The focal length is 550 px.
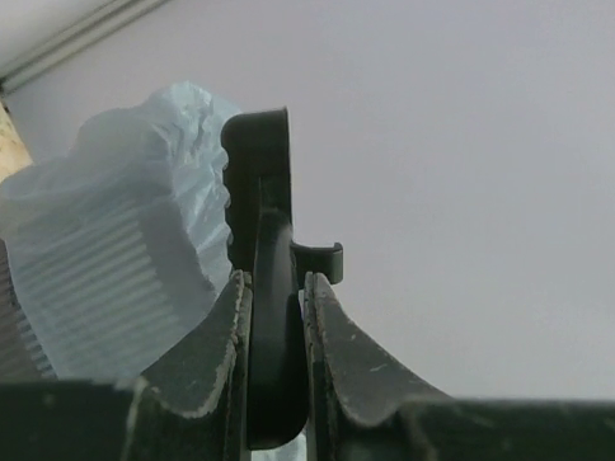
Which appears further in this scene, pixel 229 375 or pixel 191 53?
pixel 191 53

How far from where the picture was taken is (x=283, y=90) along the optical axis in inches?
28.97

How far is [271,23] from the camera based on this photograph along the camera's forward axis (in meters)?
0.719

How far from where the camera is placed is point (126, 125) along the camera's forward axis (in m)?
0.274

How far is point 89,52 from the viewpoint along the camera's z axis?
0.738m

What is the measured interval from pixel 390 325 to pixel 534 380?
0.718ft

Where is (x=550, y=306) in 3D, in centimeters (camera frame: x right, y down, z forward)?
(33.6, 10.5, 77.9)

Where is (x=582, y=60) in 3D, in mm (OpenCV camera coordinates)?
(351, -219, 710)

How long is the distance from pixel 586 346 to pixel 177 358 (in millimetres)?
821

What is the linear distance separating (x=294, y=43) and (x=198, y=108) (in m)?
0.449

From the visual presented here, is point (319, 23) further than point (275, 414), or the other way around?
point (319, 23)

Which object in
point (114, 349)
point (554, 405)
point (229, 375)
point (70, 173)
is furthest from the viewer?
point (70, 173)

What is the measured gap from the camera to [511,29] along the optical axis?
2.318 ft

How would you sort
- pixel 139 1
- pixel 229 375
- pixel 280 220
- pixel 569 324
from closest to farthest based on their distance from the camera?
pixel 229 375, pixel 280 220, pixel 139 1, pixel 569 324

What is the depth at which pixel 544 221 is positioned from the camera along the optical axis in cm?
75.6

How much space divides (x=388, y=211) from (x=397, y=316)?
153 mm

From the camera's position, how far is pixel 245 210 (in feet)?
0.650

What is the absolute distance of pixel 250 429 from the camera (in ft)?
0.332

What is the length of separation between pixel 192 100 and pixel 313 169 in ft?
1.476

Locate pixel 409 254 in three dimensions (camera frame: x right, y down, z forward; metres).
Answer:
(0.140, 0.033, 0.773)

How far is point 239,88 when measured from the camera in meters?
0.738

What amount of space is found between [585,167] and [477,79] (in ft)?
0.607

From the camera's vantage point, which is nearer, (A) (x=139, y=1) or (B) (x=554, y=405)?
(B) (x=554, y=405)
